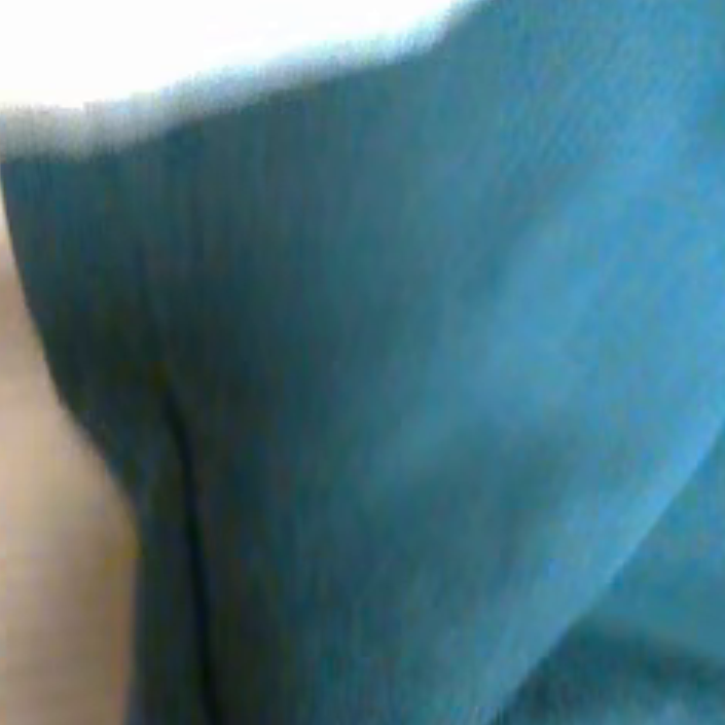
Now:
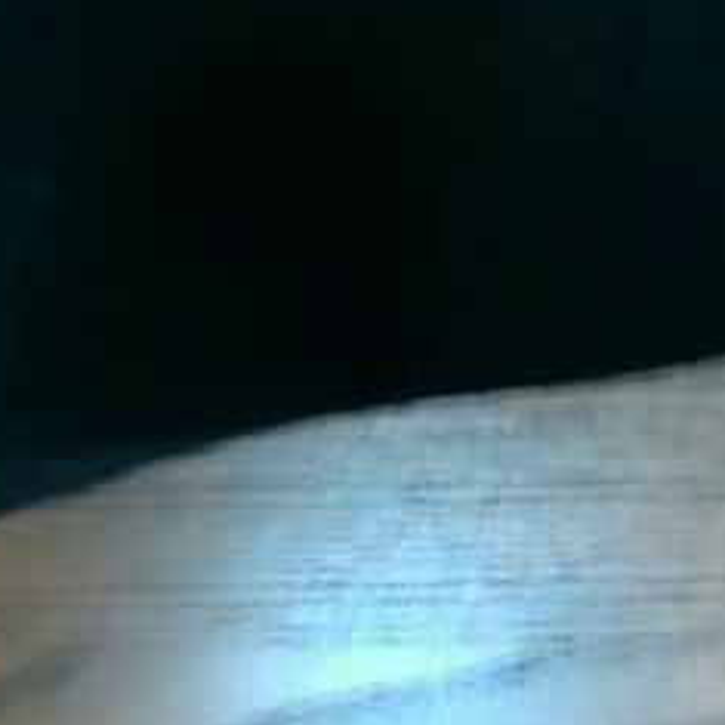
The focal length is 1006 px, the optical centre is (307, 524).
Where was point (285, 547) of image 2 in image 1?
out of view
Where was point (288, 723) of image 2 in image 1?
out of view
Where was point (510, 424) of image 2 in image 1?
out of view
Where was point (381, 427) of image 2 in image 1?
out of view
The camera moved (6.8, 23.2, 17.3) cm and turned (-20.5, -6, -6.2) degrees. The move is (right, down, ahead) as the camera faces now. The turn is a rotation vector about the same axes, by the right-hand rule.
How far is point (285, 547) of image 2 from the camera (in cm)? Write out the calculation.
In image 1: out of view, so can't triangulate
Depth ≈ 13.6 cm
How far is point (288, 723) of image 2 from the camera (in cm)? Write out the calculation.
In image 1: out of view, so can't triangulate
Depth ≈ 15.0 cm
